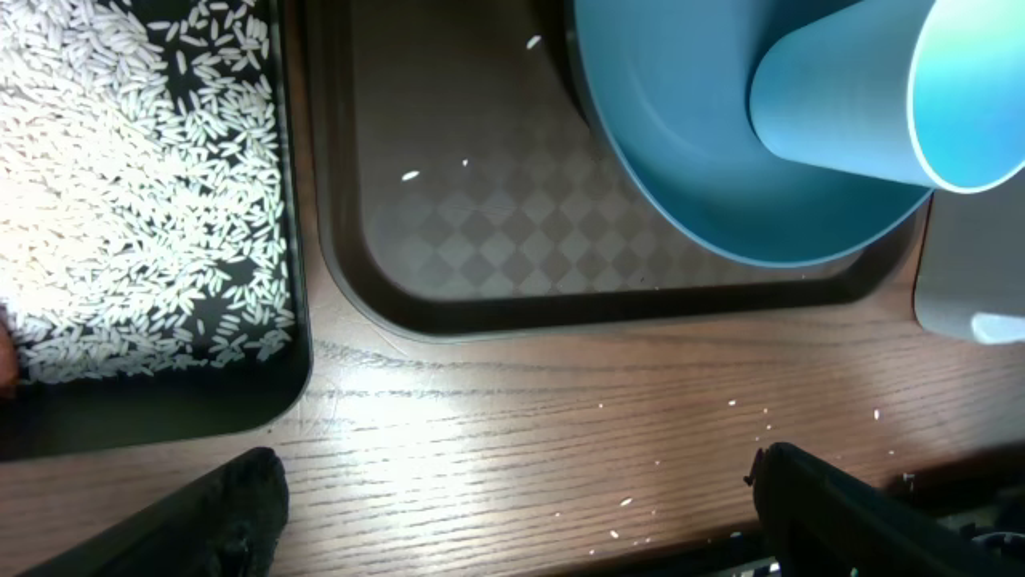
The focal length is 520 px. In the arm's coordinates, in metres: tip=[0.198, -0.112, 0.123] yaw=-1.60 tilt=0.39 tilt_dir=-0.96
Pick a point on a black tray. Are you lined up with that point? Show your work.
Black tray: at (506, 246)
Going straight down, the gripper lands at: (415, 302)
Offset right in the image ≈ 0.039 m
Offset up in the image ≈ 0.022 m
Image right, in the arm's axes = (cos(yaw), sin(yaw)) = (cos(-1.60), sin(-1.60)) = (-0.029, -1.000)
Image up, in the arm's axes = (-sin(yaw), cos(yaw)) = (1.000, -0.029)
Move = offset right * image right + offset up * image up = 0.039 * (-0.029, -1.000) + 0.022 * (1.000, -0.029) = (0.021, -0.040) m
Target = tip + move = (0.198, -0.112) + (0.021, -0.040) = (0.219, -0.152) m
Distance to move = sqrt(0.021^2 + (-0.040)^2) = 0.045 m
Lined up (within 0.02 m)? 0.045 >= 0.02, so no
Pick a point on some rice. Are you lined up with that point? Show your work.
Rice: at (140, 173)
Going straight down, the gripper lands at: (415, 302)
Offset right in the image ≈ -0.093 m
Offset up in the image ≈ 0.051 m
Image right, in the arm's axes = (cos(yaw), sin(yaw)) = (cos(-1.60), sin(-1.60)) = (-0.029, -1.000)
Image up, in the arm's axes = (-sin(yaw), cos(yaw)) = (1.000, -0.029)
Move = offset right * image right + offset up * image up = -0.093 * (-0.029, -1.000) + 0.051 * (1.000, -0.029) = (0.054, 0.092) m
Target = tip + move = (0.198, -0.112) + (0.054, 0.092) = (0.252, -0.020) m
Distance to move = sqrt(0.054^2 + 0.092^2) = 0.107 m
Lined up (within 0.02 m)? 0.107 >= 0.02, so no
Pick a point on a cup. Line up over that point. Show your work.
Cup: at (888, 88)
Going straight down, the gripper lands at: (415, 302)
Offset right in the image ≈ 0.141 m
Offset up in the image ≈ 0.081 m
Image right, in the arm's axes = (cos(yaw), sin(yaw)) = (cos(-1.60), sin(-1.60)) = (-0.029, -1.000)
Image up, in the arm's axes = (-sin(yaw), cos(yaw)) = (1.000, -0.029)
Move = offset right * image right + offset up * image up = 0.141 * (-0.029, -1.000) + 0.081 * (1.000, -0.029) = (0.077, -0.143) m
Target = tip + move = (0.198, -0.112) + (0.077, -0.143) = (0.275, -0.255) m
Distance to move = sqrt(0.077^2 + (-0.143)^2) = 0.162 m
Already lined up (within 0.02 m)? 0.162 >= 0.02, so no
